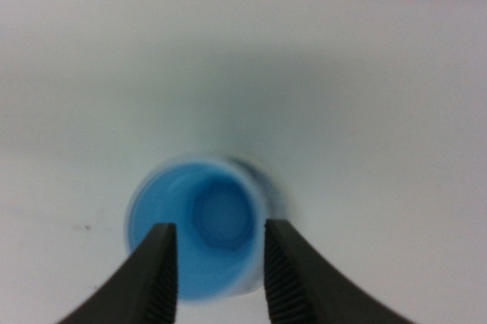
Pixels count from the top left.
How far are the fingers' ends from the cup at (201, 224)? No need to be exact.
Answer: 0.15 m.
